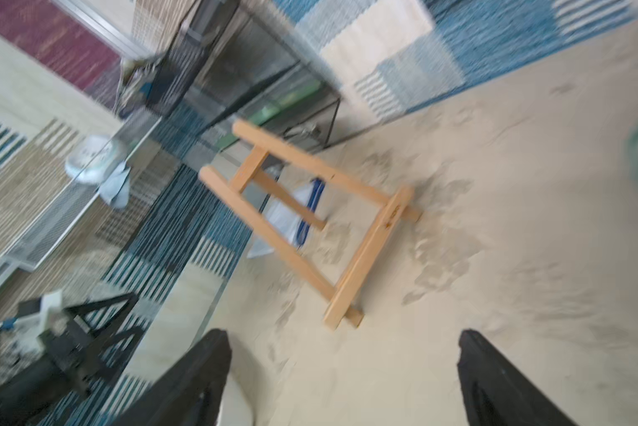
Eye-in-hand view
**Question:** Hey, is the easel within 30 inches of your fingertips right now?
**Answer:** Yes.

